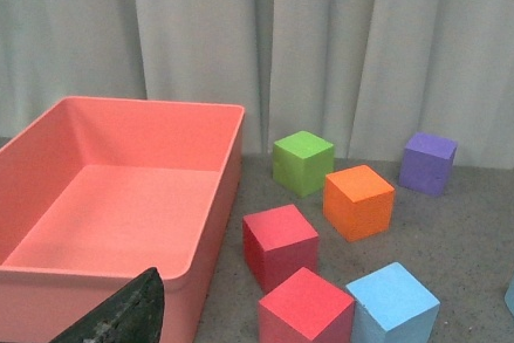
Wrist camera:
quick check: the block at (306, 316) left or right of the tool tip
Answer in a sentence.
In this image, the block at (306, 316) sits on the gripper's left.
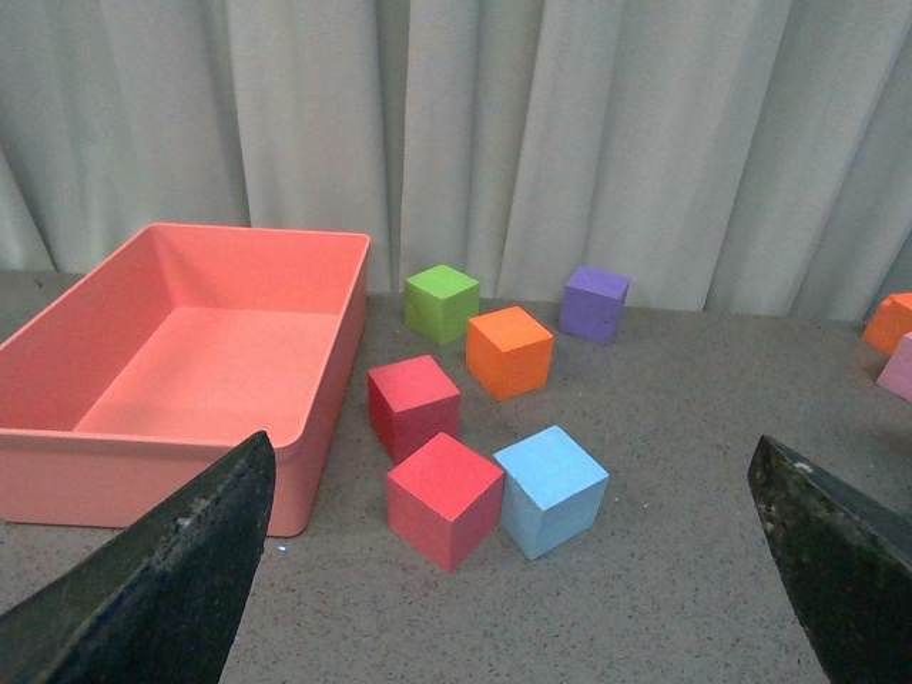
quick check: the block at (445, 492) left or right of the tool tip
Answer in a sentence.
In this image, the block at (445, 492) sits on the gripper's left.
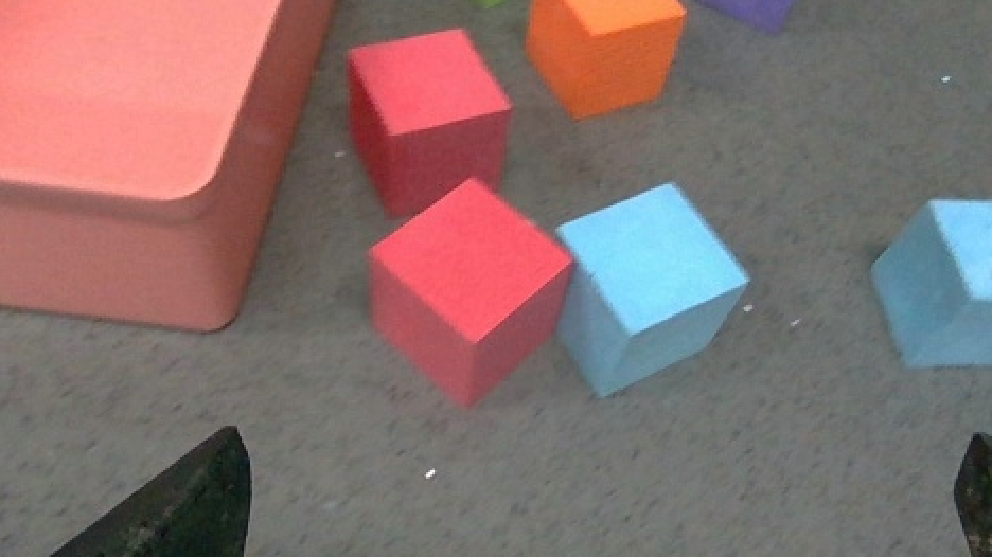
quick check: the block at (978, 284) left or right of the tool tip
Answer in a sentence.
In this image, the block at (978, 284) sits on the gripper's right.
